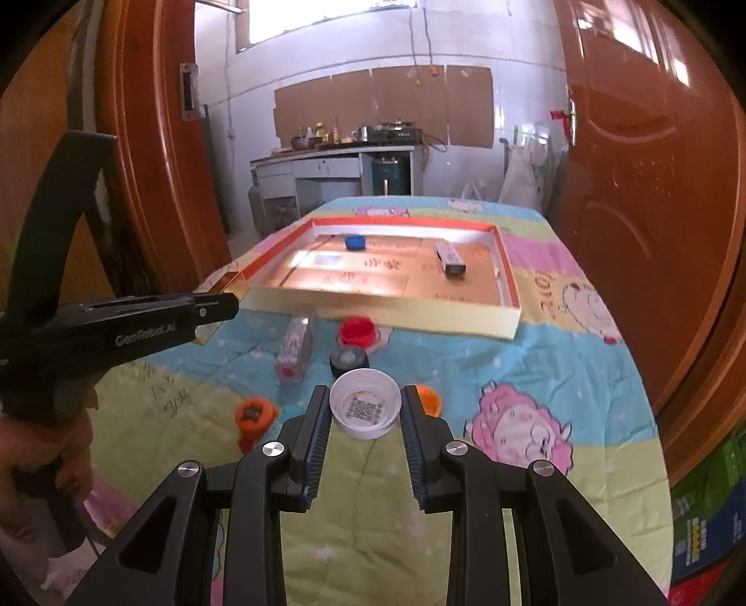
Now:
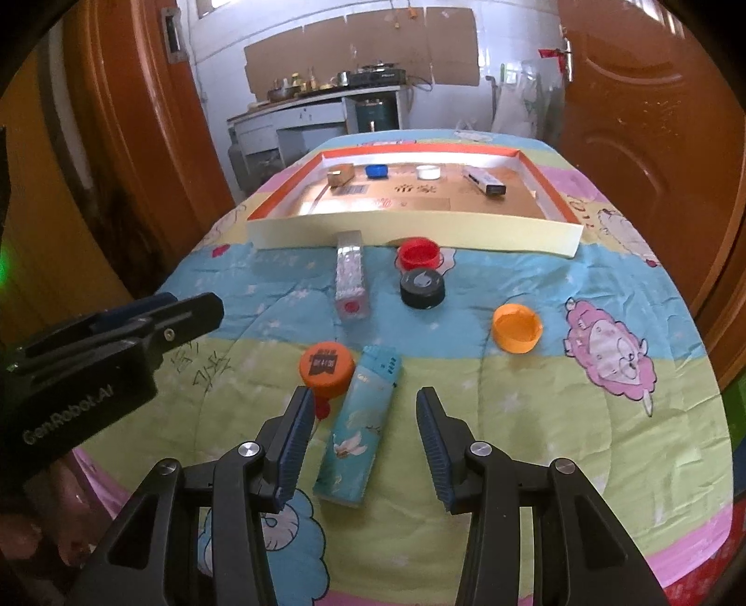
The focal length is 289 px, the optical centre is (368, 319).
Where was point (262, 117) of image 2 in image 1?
[283, 164]
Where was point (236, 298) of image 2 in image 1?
[209, 348]
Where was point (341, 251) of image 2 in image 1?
[293, 322]
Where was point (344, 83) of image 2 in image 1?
[364, 138]
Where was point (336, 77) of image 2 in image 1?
[357, 131]
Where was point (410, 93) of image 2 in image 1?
[426, 153]
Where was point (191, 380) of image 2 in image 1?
[162, 406]
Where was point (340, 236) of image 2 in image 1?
[297, 308]
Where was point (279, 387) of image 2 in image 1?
[222, 425]
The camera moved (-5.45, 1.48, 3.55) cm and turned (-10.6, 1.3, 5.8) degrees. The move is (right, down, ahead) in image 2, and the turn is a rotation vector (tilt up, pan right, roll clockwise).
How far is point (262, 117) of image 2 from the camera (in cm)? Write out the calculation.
Match in image 1: (283, 164)
Lens distortion: too large to triangulate
Depth by eye: about 147.1 cm
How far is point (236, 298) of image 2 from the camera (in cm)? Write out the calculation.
Match in image 1: (209, 348)
Lens distortion: too large to triangulate
Depth by eye: about 21.7 cm
